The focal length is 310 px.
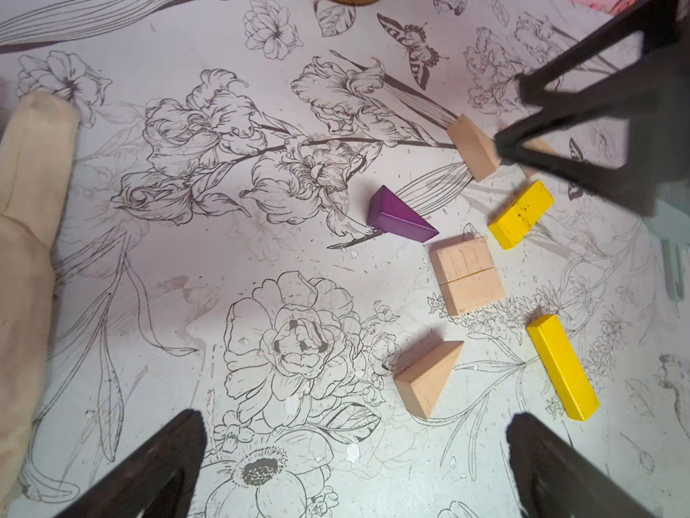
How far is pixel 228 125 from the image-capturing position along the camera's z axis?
0.877ft

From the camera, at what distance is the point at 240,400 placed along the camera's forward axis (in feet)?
0.734

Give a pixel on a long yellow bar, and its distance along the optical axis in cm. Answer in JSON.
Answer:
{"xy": [561, 367], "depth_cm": 29.6}

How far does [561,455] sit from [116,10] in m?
0.383

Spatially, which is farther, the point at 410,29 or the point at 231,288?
the point at 410,29

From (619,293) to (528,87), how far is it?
309 millimetres

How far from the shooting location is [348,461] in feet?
0.773

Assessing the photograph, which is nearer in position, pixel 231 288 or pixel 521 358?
pixel 231 288

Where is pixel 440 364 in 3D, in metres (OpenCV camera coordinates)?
(0.074, 0.076, 0.243)

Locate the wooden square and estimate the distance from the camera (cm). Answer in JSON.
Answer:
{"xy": [465, 280], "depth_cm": 28.7}

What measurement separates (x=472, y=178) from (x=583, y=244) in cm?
16.6

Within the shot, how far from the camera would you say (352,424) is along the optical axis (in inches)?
9.54

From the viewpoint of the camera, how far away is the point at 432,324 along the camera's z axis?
28.2cm

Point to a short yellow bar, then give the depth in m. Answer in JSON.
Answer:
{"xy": [521, 214], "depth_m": 0.327}

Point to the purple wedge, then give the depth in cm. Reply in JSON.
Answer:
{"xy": [398, 216], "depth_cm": 26.2}

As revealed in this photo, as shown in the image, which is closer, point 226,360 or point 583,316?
point 226,360

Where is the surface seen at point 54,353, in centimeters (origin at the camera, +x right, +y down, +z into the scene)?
(-17.6, 5.3, 20.0)

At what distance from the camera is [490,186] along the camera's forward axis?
1.125 ft

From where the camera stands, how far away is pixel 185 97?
262 millimetres

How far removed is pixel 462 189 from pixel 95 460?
354 mm

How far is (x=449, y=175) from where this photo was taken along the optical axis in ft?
1.077
